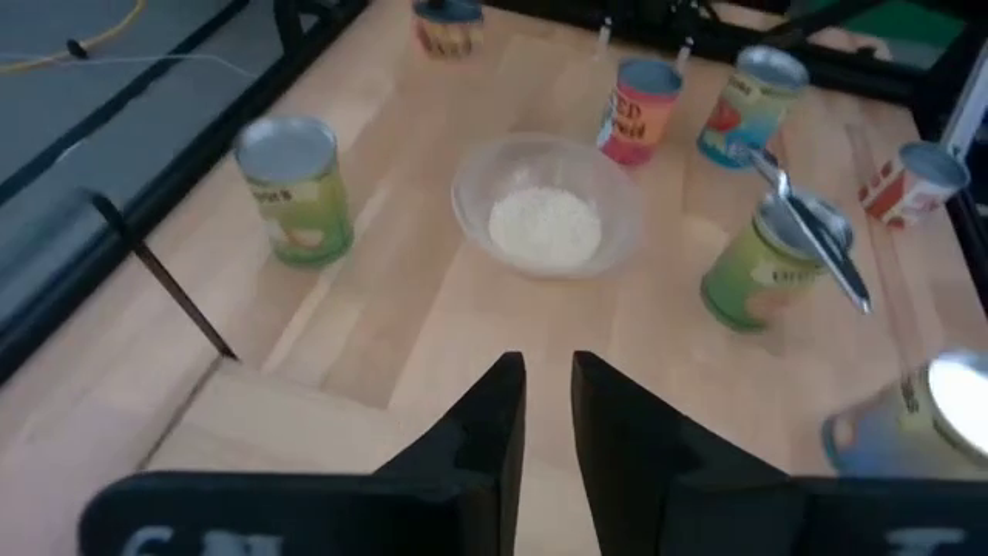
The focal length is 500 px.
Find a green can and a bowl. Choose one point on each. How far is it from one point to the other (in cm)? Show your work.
Green can: at (766, 269), depth ≈ 35.6 cm
Bowl: at (527, 161), depth ≈ 46.0 cm
Difference in the image plane ≈ 19.4 cm
Depth difference = 46.0 - 35.6 = 10.4 cm
Distance = √(difference in the image plane² + depth difference²) = √(19.4² + 10.4²) = 22.0 cm
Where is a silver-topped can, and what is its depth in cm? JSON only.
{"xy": [911, 433], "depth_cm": 28.9}
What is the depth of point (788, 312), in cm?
42.7
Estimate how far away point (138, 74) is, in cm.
191.1
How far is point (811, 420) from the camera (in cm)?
36.9
